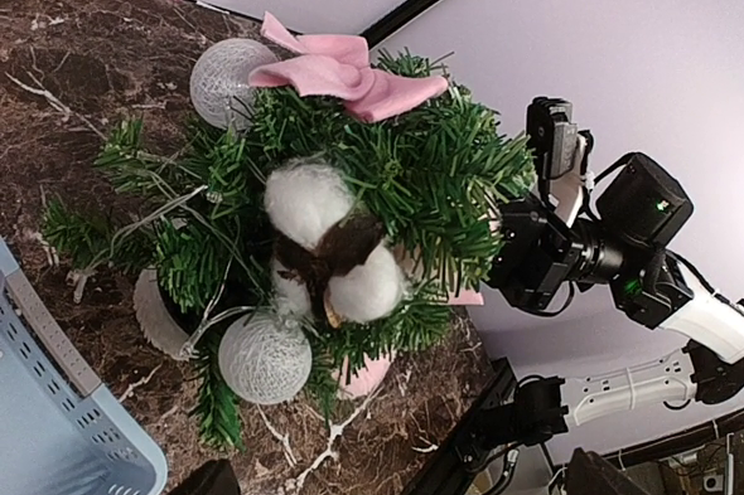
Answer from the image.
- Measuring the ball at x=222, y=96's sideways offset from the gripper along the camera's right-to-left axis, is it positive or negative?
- positive
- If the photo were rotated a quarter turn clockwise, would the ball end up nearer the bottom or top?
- top
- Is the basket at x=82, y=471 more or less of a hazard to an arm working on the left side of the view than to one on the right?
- more
